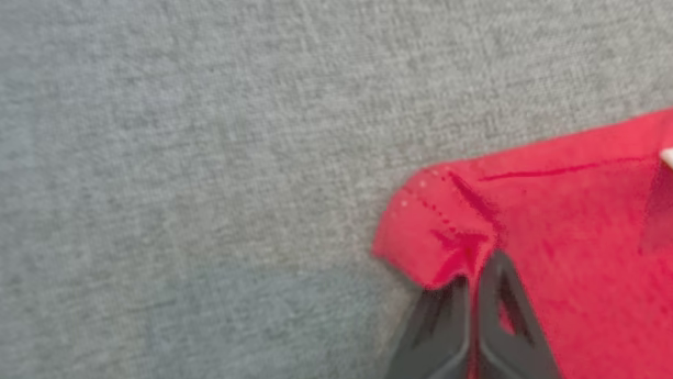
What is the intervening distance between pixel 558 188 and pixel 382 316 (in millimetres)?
42

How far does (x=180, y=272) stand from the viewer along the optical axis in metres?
0.094

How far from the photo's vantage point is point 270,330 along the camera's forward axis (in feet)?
0.303

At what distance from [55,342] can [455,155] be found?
71mm

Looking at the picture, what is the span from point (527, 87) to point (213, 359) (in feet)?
0.244

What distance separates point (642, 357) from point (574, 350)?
0.014 meters

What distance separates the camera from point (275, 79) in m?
0.102

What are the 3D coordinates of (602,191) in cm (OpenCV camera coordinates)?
(5.2, 0.0, 9.9)

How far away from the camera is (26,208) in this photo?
9.6 centimetres

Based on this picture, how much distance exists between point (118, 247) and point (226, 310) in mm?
20

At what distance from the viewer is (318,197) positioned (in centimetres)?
9.7

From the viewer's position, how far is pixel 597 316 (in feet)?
0.306

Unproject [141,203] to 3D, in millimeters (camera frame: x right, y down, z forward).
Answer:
(-31, 3, 97)

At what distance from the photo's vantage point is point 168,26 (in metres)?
0.104

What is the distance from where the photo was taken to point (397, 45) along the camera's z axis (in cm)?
10.3

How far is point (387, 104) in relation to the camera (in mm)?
101

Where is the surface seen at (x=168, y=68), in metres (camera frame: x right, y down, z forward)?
(-0.028, -0.020, 0.102)

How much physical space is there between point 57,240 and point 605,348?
3.74 inches
